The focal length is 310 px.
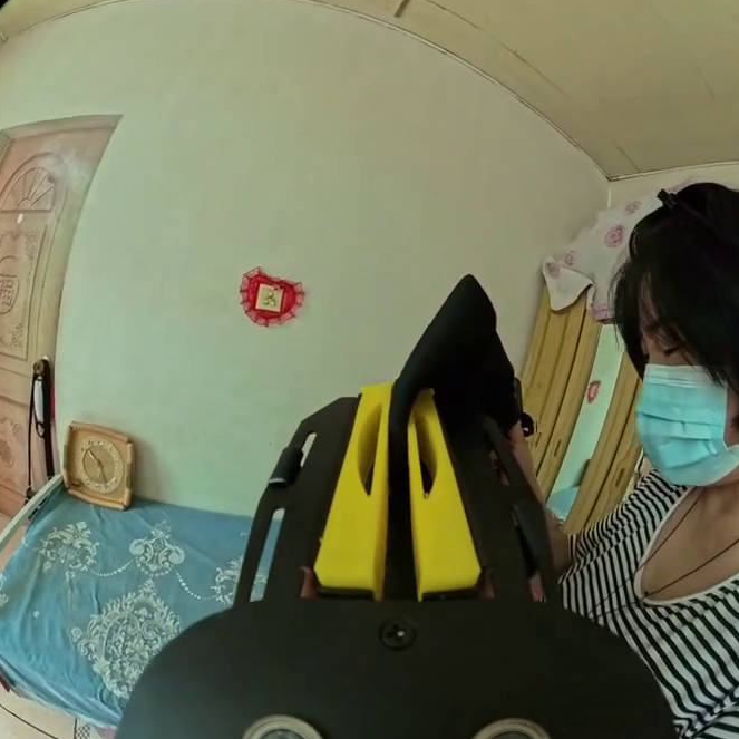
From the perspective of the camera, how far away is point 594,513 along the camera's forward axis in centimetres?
129.9

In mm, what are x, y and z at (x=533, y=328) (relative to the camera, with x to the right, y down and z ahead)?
(1122, -302, 1995)

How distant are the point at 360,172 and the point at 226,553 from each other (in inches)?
81.55

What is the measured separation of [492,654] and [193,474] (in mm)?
1899

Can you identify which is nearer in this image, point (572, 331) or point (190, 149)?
point (190, 149)

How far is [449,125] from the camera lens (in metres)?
1.588

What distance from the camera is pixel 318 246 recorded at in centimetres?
154.1

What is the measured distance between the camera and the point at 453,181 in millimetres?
1662

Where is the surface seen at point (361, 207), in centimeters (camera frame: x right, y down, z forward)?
(-5.2, -85.0, 155.8)

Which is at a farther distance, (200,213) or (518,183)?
(518,183)

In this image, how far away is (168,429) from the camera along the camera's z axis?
148.2cm

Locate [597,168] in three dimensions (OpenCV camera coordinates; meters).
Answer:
(1.909, -1.800, 1.969)

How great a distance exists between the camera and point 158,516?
138.9 centimetres

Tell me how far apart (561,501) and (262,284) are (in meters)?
2.053

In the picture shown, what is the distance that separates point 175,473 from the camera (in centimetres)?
152.5

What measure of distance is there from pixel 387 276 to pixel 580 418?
1.360 metres

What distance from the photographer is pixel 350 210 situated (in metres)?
1.546

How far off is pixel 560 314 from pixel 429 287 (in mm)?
853

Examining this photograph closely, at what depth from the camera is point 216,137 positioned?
1262 millimetres

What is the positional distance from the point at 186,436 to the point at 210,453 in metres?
0.157

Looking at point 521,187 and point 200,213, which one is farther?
point 521,187
